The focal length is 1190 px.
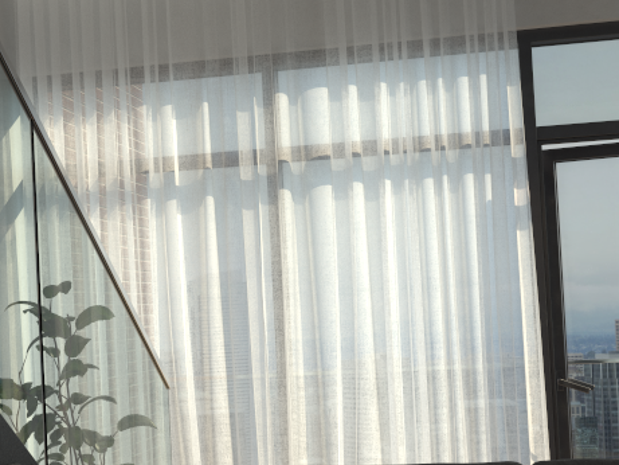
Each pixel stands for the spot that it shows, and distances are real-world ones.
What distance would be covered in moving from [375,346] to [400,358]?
12 cm

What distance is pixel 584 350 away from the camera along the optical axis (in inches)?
218

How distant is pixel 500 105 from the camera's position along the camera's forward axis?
520cm

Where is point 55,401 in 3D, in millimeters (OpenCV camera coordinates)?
(-631, 419, 2931)

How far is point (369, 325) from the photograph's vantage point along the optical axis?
5.35 metres

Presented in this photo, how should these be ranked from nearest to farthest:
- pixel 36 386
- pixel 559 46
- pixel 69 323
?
pixel 36 386 → pixel 69 323 → pixel 559 46

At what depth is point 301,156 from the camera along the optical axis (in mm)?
5341

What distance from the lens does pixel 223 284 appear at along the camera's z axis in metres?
5.34

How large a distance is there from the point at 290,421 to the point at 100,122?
1629mm

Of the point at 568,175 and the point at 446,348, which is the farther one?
the point at 568,175

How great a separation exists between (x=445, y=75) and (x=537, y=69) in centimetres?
51

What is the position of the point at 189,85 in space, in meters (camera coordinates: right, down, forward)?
(-0.54, -0.66, 5.42)

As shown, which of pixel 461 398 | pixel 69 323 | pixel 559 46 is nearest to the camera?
pixel 69 323

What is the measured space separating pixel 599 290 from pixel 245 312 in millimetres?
1639

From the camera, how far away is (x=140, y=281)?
539 cm

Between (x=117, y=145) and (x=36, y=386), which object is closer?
(x=36, y=386)

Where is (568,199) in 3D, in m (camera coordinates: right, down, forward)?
(1.21, -0.15, 5.60)

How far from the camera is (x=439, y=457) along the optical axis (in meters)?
5.25

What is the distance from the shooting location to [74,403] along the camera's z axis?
120 inches

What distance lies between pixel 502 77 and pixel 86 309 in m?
2.75

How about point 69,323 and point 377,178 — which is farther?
point 377,178

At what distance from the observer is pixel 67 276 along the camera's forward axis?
3.07 metres

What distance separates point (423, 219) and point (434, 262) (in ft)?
0.65
